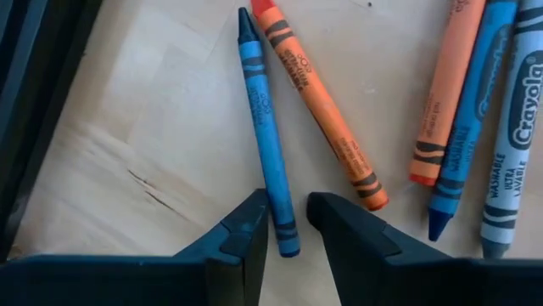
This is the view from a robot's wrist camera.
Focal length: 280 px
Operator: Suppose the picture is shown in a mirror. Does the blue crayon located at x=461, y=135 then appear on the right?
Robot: No.
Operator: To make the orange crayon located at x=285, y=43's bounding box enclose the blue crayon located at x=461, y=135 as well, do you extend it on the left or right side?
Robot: Right.
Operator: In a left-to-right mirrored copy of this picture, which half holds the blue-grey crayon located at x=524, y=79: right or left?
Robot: Left.
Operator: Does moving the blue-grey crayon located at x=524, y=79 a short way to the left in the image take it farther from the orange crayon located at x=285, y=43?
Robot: No.
